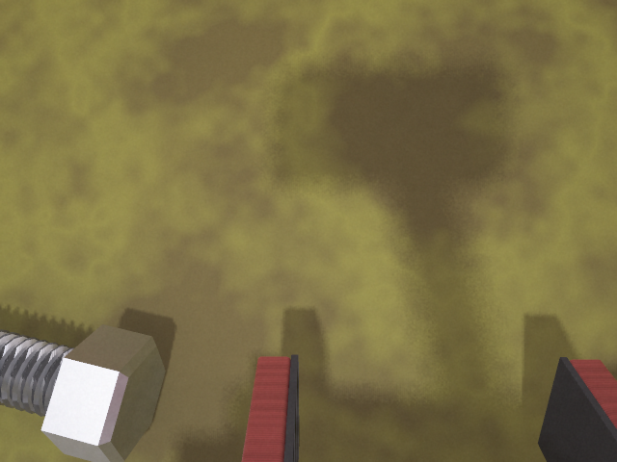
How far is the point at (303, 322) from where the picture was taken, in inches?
5.0 in
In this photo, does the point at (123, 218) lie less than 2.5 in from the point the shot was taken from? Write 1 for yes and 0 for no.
0
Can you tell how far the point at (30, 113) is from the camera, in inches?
5.7 in
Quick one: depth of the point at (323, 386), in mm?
123 mm
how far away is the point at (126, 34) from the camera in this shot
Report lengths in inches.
5.8 in
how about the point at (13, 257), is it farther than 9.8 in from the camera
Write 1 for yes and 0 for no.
0
